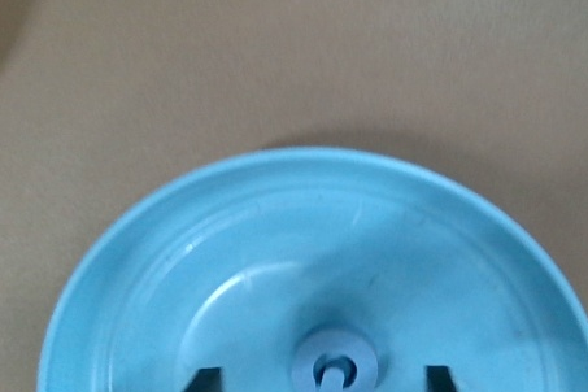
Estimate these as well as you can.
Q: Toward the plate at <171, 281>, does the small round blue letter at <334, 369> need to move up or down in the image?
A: up
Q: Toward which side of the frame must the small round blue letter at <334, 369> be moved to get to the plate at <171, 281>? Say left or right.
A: left
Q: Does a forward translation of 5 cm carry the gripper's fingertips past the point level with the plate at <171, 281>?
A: yep
